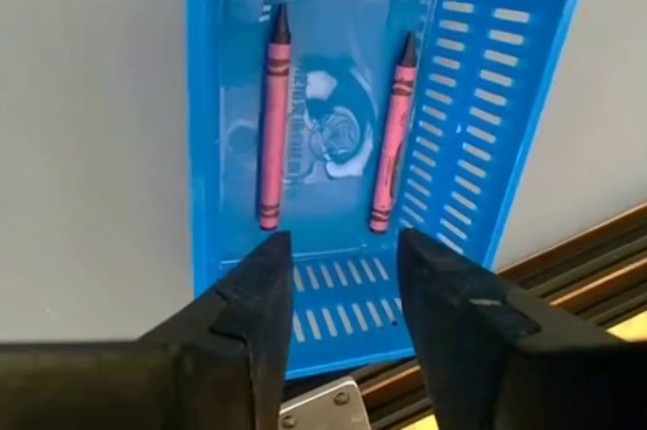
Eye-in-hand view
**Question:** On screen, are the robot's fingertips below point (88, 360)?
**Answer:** No.

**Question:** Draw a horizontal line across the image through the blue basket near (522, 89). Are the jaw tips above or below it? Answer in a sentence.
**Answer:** In the image, the jaw tips are below the blue basket near (522, 89).

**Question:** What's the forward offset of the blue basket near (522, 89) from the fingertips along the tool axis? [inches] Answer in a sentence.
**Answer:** Moving straight along its axis, the tool tip reaches the level of the blue basket near (522, 89) after 2.1 inches.

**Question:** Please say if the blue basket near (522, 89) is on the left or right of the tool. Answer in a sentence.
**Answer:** Relative to the gripper, the blue basket near (522, 89) is on the right.

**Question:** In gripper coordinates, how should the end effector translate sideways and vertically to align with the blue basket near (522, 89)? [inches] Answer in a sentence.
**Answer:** The in-plane displacement from the gripper axis to the blue basket near (522, 89) amounts to 2.5 inches to the right and 1.3 inches up.

